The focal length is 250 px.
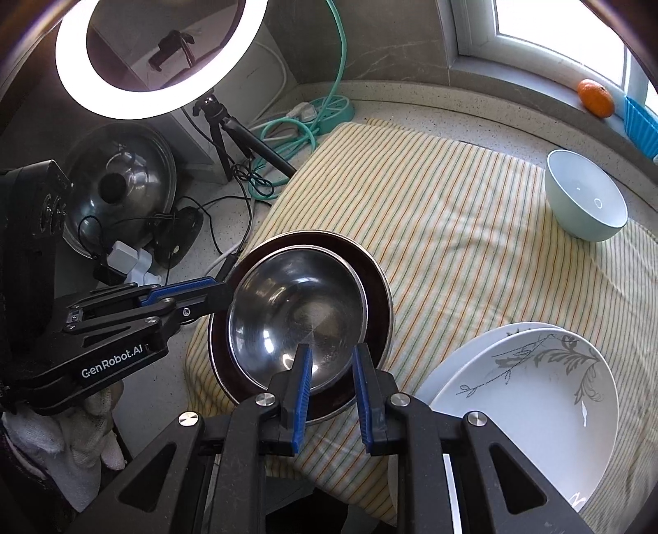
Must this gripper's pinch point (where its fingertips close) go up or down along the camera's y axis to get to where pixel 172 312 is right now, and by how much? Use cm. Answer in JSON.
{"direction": "up", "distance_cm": 2.2}

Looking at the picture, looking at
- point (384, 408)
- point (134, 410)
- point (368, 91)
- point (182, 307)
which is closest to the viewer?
point (384, 408)

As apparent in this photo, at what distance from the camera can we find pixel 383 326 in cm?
14.8

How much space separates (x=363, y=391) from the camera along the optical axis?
0.271ft

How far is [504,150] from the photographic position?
277 mm

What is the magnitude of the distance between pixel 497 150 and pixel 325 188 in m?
0.272

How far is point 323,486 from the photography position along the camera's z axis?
179 mm

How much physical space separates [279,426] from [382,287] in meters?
0.109

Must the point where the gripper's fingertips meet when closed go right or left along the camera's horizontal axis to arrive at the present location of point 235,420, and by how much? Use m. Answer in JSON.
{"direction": "left", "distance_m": 0.030}

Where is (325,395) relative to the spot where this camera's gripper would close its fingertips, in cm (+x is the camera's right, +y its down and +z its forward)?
(-0.4, 3.1, 1.7)

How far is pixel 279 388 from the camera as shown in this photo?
0.294 ft

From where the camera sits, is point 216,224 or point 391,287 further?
point 216,224

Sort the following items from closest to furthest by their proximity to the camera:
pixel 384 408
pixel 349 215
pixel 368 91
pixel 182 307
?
pixel 384 408 → pixel 182 307 → pixel 349 215 → pixel 368 91

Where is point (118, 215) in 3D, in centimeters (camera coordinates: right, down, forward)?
(-44.2, -14.7, 37.8)

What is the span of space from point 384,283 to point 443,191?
0.537ft

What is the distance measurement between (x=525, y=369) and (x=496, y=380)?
0.025 meters

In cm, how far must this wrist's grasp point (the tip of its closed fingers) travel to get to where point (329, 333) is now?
4.5

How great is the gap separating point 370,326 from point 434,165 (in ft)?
0.745

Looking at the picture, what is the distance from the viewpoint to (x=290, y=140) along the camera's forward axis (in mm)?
408

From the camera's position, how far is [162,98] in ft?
0.565

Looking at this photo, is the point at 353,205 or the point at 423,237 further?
the point at 353,205

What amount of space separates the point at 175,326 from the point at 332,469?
175mm

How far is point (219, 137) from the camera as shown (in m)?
0.317

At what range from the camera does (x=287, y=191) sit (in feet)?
1.027

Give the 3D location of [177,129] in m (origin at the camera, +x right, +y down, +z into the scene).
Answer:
(-0.279, -0.285, 0.336)

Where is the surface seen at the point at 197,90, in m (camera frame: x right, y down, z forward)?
(-0.157, -0.230, 0.203)

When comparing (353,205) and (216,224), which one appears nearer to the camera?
(353,205)
